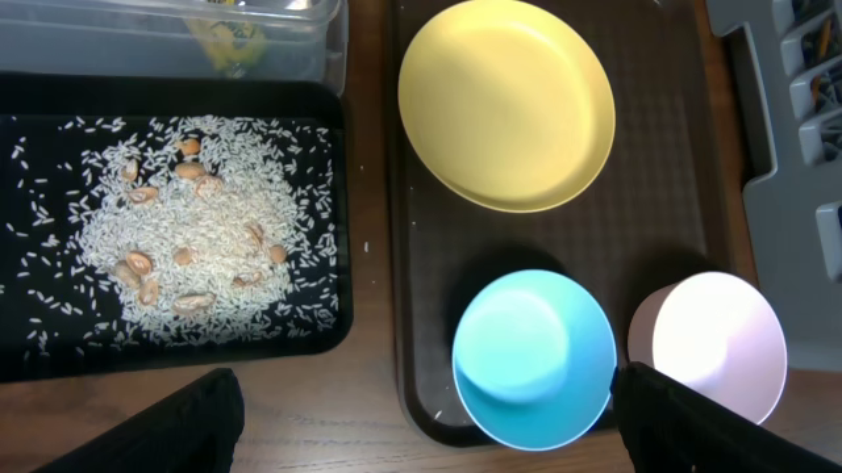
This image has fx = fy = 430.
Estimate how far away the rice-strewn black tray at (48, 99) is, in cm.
28.8
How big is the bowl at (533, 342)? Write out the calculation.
Physical span ≈ 11.9 cm
Edge pixels: (534, 271), (534, 450)
Span in the image = 450 − 271 = 179 px
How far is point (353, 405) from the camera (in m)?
0.305
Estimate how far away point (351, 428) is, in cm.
30.3
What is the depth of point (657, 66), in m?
0.401
